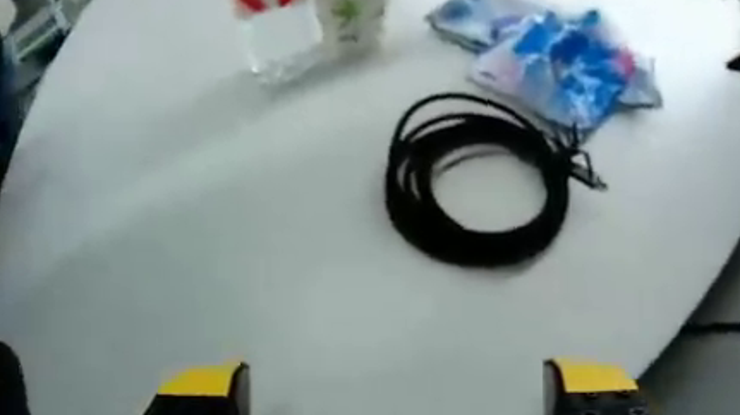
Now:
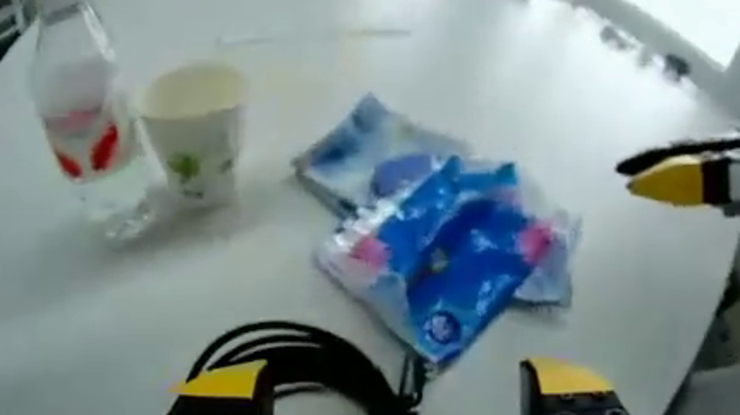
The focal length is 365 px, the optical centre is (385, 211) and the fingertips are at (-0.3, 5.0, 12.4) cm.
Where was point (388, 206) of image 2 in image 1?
[513, 38]
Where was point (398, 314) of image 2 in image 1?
[542, 102]
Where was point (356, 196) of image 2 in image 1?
[483, 38]
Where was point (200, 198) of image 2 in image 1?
[354, 41]
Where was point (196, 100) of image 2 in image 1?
out of view
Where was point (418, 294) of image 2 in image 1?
[552, 89]
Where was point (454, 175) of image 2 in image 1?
[554, 20]
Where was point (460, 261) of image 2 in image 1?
[577, 71]
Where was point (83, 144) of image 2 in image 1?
out of view
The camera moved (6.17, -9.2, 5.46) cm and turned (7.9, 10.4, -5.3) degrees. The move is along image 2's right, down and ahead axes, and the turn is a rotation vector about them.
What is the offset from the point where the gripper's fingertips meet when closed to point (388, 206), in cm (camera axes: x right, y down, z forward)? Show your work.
Match in image 1: (513, 38)
Lens distortion: too large to triangulate
Estimated depth ≈ 24.7 cm
Right of the camera = (x − centre x) × depth / focal length = (388 − 385) × 24.7 / 365 = 0.2 cm
Down from the camera = (y − centre y) × depth / focal length = (206 − 211) × 24.7 / 365 = -0.3 cm
Offset = (right, down, depth) − fingertips = (0.2, -0.3, 24.7) − (-0.3, 5.0, 12.4) = (0.5, -5.3, 12.3) cm
Between the fingers? no
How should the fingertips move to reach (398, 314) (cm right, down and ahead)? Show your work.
Match in image 1: (542, 102)
Lens distortion: too large to triangulate
Estimated depth ≈ 18.4 cm
Right of the camera = (x − centre x) × depth / focal length = (398 − 385) × 18.4 / 365 = 0.7 cm
Down from the camera = (y − centre y) × depth / focal length = (314 − 211) × 18.4 / 365 = 5.2 cm
Offset = (right, down, depth) − fingertips = (0.7, 5.2, 18.4) − (-0.3, 5.0, 12.4) = (1.0, 0.2, 6.0) cm
Between the fingers? no
